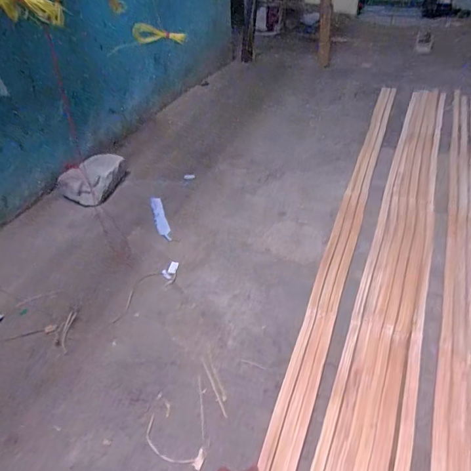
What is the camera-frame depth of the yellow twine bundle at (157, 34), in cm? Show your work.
Edges: (132, 29), (184, 42)
Physical size across the view ≈ 9.9 cm
Apparent size = sqrt((184 - 132)^2 + (42 - 29)^2) = 54 px
Focal length ≈ 400 px
Depth = focal length * physical size / apparent size = 400 * 9.9 / 54 = 73.3 cm
